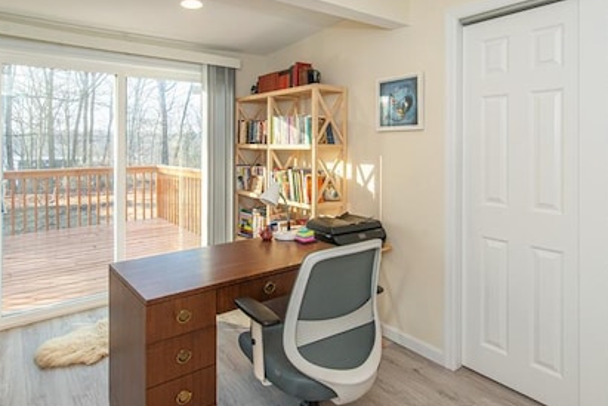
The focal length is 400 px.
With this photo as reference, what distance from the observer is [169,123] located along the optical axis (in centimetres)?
377

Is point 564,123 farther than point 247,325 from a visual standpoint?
No

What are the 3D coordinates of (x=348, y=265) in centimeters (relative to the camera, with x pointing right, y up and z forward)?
(18, -24, 163)

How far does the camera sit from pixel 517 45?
2.12 meters

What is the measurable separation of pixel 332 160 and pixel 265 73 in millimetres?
1417

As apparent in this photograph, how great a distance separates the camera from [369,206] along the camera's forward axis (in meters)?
2.99

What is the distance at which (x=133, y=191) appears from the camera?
12.0 feet

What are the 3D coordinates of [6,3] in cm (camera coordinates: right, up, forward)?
(-197, 132, 262)

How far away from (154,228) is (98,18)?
186cm

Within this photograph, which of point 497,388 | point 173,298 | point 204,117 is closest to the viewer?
point 173,298

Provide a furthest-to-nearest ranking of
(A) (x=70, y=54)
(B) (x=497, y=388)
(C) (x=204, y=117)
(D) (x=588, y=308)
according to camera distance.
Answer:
(C) (x=204, y=117) → (A) (x=70, y=54) → (B) (x=497, y=388) → (D) (x=588, y=308)

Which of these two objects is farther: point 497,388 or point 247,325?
point 247,325

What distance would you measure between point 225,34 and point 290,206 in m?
1.54

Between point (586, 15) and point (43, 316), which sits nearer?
point (586, 15)

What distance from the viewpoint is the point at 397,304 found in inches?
113

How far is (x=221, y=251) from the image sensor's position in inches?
88.5

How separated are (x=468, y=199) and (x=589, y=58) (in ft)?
3.12

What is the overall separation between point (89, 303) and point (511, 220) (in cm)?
329

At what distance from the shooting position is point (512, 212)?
2.24 meters

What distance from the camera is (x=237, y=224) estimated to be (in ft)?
13.3

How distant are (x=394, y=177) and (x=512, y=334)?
1.16 metres

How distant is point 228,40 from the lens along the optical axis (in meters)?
3.51

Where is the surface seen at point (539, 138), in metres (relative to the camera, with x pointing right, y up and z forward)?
(1.23, 0.34, 2.08)
